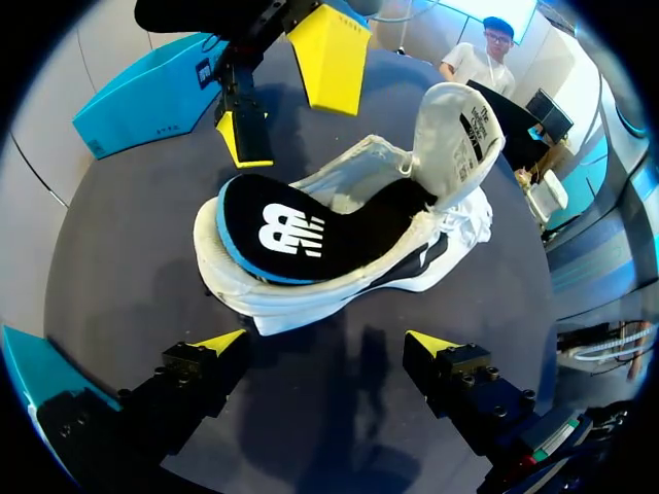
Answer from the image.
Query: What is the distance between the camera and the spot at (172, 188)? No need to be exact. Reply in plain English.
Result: 23 centimetres from the camera.
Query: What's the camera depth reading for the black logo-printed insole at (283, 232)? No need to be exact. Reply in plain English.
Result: Depth: 11 centimetres.
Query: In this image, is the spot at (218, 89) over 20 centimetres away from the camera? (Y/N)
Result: Y.
